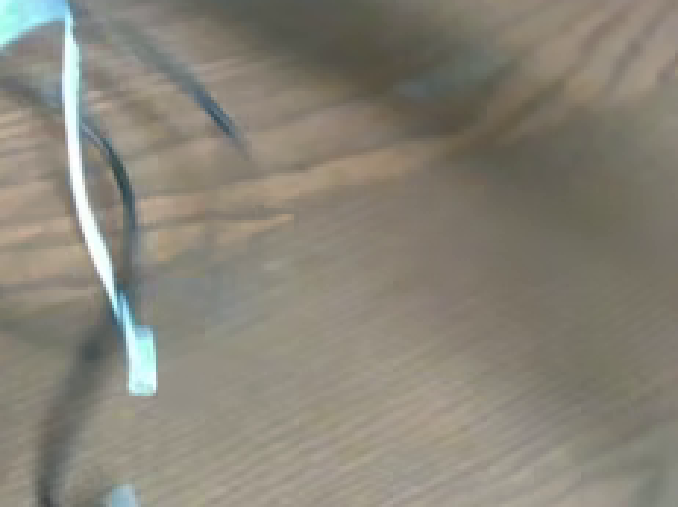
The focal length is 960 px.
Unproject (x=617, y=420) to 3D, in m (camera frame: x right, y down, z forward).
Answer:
(0.128, 0.081, 0.488)

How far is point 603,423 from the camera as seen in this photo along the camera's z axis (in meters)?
0.483

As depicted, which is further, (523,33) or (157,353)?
(523,33)

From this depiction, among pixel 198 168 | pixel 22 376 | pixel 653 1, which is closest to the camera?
pixel 22 376

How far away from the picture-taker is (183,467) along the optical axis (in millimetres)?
369

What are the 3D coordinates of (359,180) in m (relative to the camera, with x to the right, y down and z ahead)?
(0.007, -0.035, 0.479)

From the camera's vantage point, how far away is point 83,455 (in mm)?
350

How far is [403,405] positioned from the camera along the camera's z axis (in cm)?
43.3

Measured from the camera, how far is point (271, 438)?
394 millimetres

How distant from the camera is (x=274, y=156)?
46.1 centimetres

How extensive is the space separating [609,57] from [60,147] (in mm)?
346

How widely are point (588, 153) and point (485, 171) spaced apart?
0.074 m

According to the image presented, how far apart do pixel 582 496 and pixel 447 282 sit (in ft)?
0.375

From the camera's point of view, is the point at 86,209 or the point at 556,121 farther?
the point at 556,121

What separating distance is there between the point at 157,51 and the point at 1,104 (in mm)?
85

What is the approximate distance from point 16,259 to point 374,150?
7.66 inches

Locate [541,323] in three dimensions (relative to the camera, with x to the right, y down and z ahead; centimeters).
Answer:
(9.4, 3.5, 49.3)

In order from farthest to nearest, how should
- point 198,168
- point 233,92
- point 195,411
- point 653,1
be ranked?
point 653,1 → point 233,92 → point 198,168 → point 195,411

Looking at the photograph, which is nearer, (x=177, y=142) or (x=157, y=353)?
(x=157, y=353)

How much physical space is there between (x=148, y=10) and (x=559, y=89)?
0.786 feet

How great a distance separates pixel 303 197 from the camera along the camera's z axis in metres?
0.458

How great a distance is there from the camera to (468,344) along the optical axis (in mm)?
466

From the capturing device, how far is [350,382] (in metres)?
0.425
